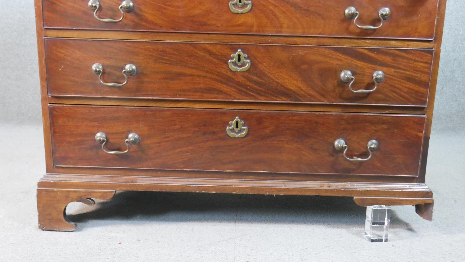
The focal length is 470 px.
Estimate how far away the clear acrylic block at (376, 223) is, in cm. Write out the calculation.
Opposite edges: (379, 205), (375, 242)
Real span ≈ 11.9 cm
Apparent span = √((379 - 375)² + (242 - 205)²) = 37 px
Depth = focal length · real span / apparent span = 470 · 11.9 / 37 = 151.2 cm
